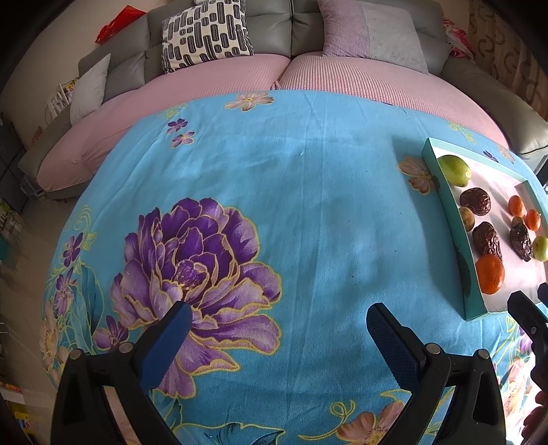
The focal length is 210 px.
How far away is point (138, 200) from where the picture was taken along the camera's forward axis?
21.7cm

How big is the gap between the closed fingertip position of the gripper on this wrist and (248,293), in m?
0.039

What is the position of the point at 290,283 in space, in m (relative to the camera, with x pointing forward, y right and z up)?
(0.162, 0.010, -0.033)

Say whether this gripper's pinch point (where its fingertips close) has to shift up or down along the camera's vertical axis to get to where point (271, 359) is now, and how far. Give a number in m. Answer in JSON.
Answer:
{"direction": "down", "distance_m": 0.050}

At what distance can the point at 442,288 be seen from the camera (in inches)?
5.67

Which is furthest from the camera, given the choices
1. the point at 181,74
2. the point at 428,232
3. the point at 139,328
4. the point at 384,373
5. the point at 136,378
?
the point at 181,74

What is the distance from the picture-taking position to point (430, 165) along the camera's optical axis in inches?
7.97

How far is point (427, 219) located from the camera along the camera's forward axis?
0.586ft

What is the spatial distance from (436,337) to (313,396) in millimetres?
112

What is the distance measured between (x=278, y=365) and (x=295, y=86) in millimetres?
511

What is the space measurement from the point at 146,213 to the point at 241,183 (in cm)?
11.7

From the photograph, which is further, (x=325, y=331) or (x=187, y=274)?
(x=187, y=274)

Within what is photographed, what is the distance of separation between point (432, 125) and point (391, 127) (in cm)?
11.1

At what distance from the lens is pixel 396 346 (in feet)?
0.238

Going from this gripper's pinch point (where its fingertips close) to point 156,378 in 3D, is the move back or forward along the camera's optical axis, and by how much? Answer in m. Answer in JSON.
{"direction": "back", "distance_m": 0.070}

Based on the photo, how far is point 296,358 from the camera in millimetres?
133

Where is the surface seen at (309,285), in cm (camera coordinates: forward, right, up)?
(16.0, 2.5, -3.4)

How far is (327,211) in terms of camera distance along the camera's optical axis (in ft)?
0.629

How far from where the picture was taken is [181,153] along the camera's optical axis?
0.255 metres

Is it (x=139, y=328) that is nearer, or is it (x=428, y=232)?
(x=139, y=328)

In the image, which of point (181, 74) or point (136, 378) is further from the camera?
point (181, 74)

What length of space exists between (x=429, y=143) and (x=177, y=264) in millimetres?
322

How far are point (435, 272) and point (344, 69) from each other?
54.8 centimetres

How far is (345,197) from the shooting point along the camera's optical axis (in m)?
0.199

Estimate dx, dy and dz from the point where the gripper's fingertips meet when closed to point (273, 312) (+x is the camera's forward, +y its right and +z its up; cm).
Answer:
(2.2, -0.3, -1.9)

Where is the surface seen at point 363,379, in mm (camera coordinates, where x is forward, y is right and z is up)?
(119, 62, -100)

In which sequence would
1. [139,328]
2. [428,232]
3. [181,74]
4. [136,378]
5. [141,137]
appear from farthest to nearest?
[181,74] > [141,137] > [428,232] > [139,328] > [136,378]
